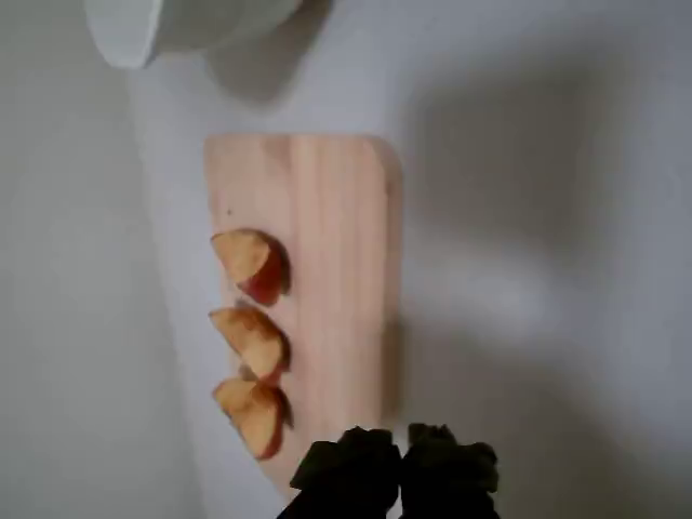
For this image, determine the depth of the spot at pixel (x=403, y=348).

16.3 centimeters

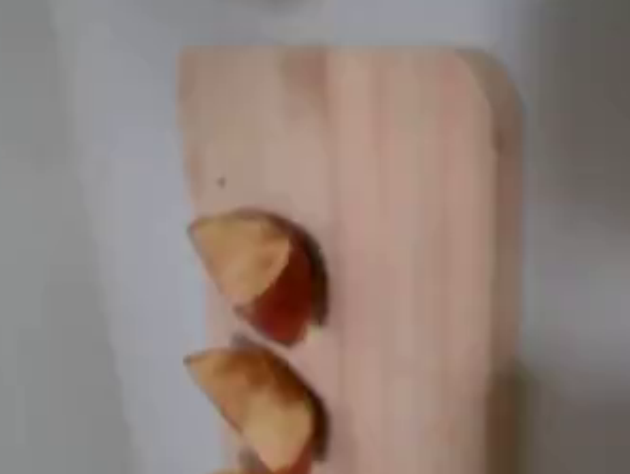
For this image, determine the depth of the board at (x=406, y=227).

17.1 centimeters

